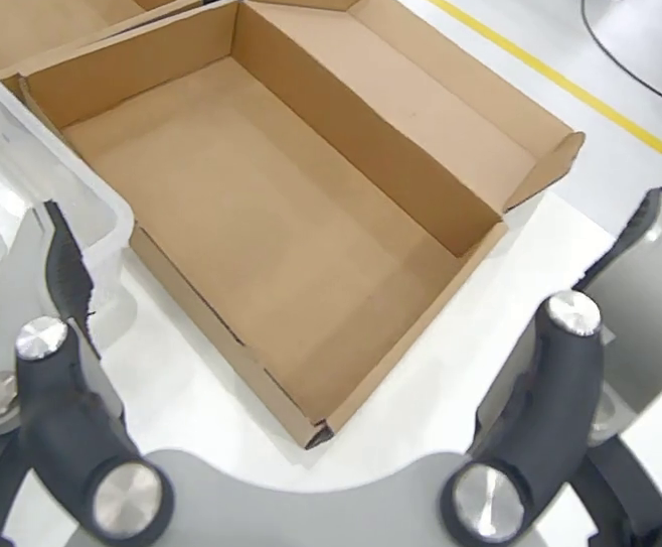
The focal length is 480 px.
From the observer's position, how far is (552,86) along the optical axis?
1.701m

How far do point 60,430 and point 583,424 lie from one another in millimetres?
78

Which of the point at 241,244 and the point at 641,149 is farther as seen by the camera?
the point at 641,149

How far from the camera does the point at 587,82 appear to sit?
1.770 m

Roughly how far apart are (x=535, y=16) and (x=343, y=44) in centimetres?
194.8

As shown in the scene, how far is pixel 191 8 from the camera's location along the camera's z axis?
15.92 inches

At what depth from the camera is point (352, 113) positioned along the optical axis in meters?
0.416

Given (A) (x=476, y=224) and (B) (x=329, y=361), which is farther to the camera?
(A) (x=476, y=224)

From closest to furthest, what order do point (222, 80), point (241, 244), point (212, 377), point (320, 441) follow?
point (320, 441)
point (212, 377)
point (241, 244)
point (222, 80)

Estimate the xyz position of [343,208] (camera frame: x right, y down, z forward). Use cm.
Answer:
(0.9, -5.8, 42.5)

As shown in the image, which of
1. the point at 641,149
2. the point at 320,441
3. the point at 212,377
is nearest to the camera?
the point at 320,441

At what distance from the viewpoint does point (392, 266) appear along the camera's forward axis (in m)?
0.412

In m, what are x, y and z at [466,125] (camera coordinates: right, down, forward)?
(0.141, -0.154, 0.487)

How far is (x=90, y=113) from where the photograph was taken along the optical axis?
1.288 feet

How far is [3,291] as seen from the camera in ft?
0.314

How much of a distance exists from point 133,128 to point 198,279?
155 mm

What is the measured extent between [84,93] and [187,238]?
5.95 inches

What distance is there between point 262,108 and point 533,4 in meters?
2.128

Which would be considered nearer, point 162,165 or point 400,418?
point 400,418

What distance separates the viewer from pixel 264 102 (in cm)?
45.3

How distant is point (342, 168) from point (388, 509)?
399 mm

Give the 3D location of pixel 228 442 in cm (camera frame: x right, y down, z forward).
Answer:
(-6.6, 10.5, 32.9)

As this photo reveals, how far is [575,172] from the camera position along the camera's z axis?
149.7 cm
